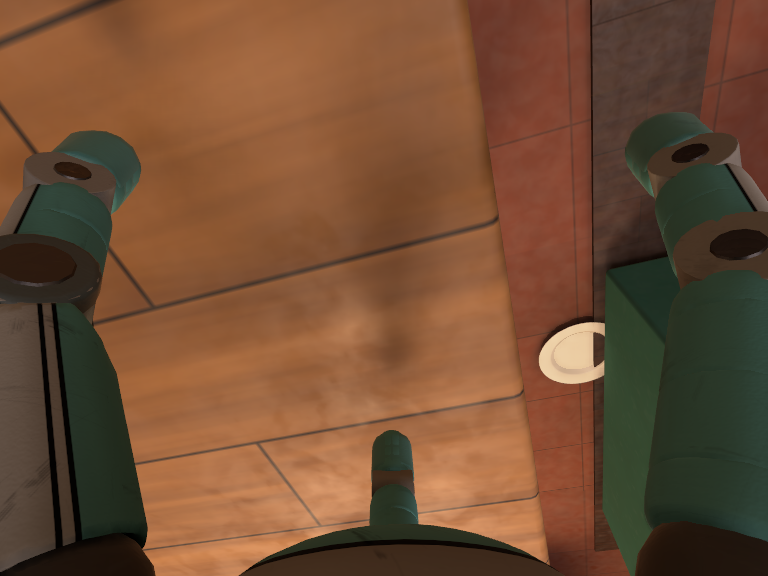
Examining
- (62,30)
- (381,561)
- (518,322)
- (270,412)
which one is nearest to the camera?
(381,561)

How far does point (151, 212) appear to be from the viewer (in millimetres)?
183

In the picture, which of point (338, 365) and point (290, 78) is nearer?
point (290, 78)

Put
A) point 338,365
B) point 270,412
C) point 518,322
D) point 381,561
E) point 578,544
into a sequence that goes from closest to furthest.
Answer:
point 381,561 < point 338,365 < point 270,412 < point 518,322 < point 578,544

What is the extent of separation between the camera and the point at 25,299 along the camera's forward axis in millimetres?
74

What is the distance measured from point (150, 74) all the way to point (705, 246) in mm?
182

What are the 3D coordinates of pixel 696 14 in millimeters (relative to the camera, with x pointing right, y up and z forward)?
(594, 520, 768)

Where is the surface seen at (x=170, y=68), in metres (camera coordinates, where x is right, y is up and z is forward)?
(-0.079, 0.081, 0.150)

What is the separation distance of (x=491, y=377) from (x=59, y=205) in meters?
0.213

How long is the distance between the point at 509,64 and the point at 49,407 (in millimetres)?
956

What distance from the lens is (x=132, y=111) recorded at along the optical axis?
159mm

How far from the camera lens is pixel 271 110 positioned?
0.158 m

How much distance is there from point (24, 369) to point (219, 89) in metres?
0.126

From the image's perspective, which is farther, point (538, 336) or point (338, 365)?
point (538, 336)

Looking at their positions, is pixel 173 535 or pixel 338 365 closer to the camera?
pixel 338 365

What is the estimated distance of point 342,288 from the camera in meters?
0.204

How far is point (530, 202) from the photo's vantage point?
0.997m

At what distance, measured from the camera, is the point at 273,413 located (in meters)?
0.260

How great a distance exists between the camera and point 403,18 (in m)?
0.140

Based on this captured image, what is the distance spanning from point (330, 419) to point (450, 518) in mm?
153

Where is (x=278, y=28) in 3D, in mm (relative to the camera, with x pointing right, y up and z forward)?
(-37, 91, 142)

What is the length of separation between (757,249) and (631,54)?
0.961 meters

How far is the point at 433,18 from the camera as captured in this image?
0.459 feet
